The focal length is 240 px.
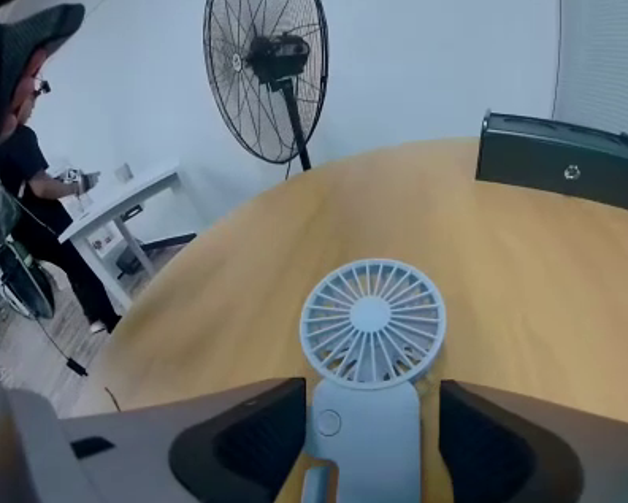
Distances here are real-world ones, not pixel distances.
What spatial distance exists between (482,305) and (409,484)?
126 mm

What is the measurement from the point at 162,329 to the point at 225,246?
125mm

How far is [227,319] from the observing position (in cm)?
20.5

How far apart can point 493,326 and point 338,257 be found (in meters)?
0.14

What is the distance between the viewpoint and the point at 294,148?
3.110 ft

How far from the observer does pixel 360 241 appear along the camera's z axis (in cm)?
23.7

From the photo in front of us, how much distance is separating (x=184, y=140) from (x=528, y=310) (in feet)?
7.13

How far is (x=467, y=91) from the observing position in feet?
3.23

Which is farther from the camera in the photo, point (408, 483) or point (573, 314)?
point (573, 314)

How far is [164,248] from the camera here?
8.950 ft

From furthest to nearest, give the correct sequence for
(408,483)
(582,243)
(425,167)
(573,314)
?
(425,167) > (582,243) > (573,314) > (408,483)

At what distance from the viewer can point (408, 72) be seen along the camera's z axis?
1063 millimetres

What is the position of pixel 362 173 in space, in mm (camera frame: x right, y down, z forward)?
(77, -130, 385)

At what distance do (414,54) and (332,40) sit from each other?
1.500 ft

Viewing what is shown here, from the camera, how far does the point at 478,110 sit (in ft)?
3.31

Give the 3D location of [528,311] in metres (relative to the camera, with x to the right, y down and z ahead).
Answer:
(0.145, 0.042, 0.119)

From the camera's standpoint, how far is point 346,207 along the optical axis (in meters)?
0.30

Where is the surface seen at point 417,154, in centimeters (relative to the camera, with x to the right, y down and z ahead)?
(19.0, -18.9, 41.0)

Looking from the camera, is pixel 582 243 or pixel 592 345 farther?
pixel 582 243

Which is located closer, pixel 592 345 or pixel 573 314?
pixel 592 345

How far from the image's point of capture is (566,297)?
0.11m

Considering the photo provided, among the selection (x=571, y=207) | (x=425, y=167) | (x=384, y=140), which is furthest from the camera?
(x=384, y=140)
